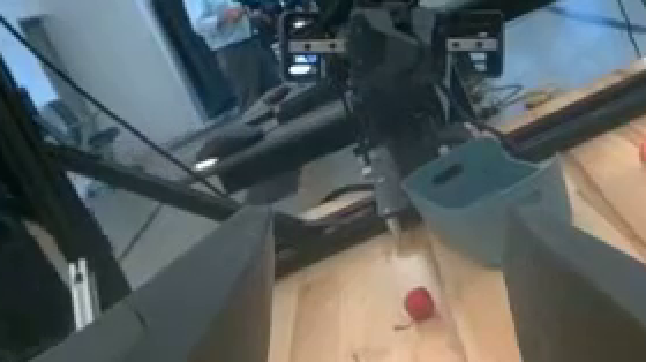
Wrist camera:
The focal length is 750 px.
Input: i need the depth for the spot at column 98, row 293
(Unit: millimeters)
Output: 798 millimeters.
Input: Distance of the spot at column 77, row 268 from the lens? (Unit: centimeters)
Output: 79.3 centimeters.
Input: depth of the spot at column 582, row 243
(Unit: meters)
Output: 0.092 meters.
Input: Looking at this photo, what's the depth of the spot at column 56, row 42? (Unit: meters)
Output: 5.166 meters.
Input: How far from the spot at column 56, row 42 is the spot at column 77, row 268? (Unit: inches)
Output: 188.3 inches.
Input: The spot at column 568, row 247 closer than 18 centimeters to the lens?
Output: Yes.
